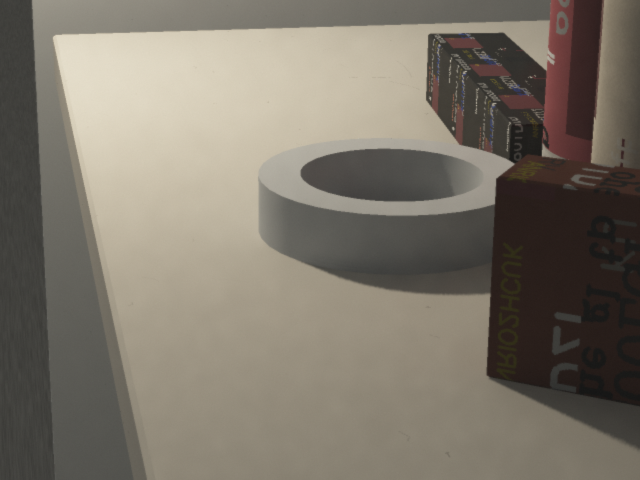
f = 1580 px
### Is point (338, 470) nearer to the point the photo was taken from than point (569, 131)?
Yes.

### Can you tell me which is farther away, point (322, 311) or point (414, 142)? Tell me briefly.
Probably point (414, 142).

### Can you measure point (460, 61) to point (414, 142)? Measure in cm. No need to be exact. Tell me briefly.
That's roughly 11 centimeters.

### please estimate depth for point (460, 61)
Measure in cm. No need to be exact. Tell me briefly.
The depth is 79 centimeters.

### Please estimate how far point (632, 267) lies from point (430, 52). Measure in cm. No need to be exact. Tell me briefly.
~38 centimeters

